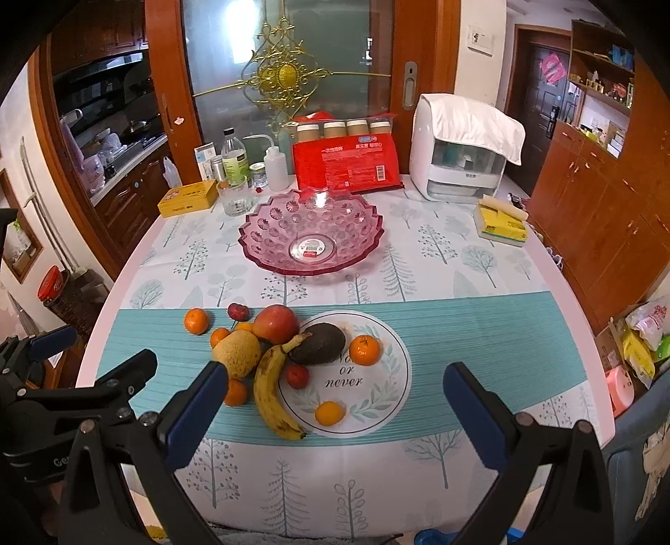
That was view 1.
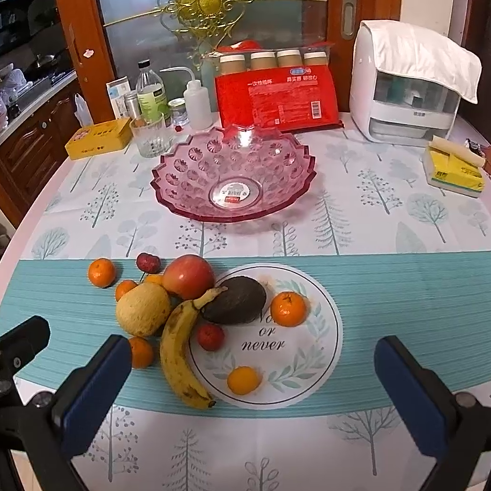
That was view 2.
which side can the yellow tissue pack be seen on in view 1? right
